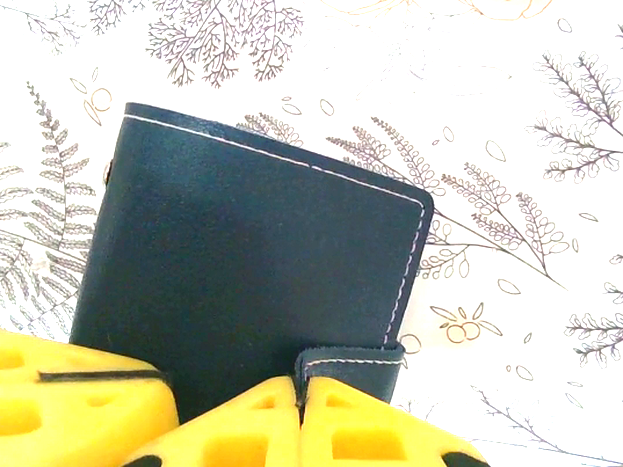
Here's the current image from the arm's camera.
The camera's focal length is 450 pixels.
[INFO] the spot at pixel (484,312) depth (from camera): 12.5 cm
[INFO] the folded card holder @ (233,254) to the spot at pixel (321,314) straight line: 2.5 cm
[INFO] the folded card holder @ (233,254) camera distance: 9.6 cm
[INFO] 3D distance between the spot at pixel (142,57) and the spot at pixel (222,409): 11.1 cm
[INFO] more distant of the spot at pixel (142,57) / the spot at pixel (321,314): the spot at pixel (142,57)
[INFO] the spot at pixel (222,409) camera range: 7.7 cm
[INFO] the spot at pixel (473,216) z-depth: 12.5 cm
